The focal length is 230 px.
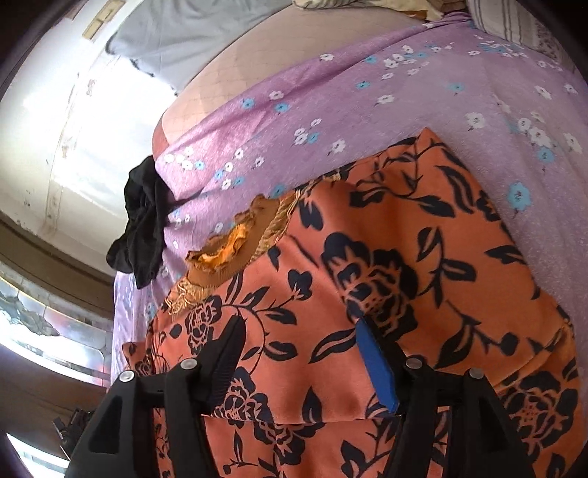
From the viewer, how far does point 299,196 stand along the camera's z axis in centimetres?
21.9

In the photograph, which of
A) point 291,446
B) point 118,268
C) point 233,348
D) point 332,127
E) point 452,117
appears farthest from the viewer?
point 118,268

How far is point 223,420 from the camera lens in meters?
0.16

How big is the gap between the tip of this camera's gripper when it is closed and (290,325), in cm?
3.2

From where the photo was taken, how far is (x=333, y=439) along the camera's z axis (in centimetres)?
10.9

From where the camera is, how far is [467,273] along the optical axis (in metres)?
0.10

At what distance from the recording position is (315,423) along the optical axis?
0.399 feet

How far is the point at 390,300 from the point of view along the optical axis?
11.6 cm

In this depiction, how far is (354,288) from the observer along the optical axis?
121 mm

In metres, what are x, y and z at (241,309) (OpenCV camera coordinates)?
(-0.051, 0.045, 0.196)

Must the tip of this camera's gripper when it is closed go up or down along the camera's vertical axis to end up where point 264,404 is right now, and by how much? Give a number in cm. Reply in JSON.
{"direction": "down", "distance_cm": 6.6}

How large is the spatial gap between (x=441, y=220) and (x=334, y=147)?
6.34 inches

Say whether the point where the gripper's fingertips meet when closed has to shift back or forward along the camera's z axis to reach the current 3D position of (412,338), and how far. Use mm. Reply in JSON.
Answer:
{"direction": "back", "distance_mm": 27}

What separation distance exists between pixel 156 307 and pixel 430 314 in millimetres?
425

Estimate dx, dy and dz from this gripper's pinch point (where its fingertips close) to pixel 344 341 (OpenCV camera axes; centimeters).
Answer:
(2.8, 1.6, 0.6)

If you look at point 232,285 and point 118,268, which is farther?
point 118,268

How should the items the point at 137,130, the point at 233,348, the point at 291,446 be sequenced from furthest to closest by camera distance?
the point at 137,130 > the point at 291,446 > the point at 233,348

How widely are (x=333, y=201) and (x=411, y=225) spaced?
2.06 inches

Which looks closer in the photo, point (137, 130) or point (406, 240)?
point (406, 240)

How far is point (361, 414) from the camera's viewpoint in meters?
0.10

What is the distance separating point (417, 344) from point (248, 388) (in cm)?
12.7

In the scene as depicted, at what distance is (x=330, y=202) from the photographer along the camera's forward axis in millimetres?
128

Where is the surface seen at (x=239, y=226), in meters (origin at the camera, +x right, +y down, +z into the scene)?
(-0.067, -0.037, 0.250)

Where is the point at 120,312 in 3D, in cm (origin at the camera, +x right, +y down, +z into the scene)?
(-55.5, 16.6, 53.0)

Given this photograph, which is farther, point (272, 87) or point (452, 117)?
point (272, 87)

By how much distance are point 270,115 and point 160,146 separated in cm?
27.4

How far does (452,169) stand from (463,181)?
12 mm
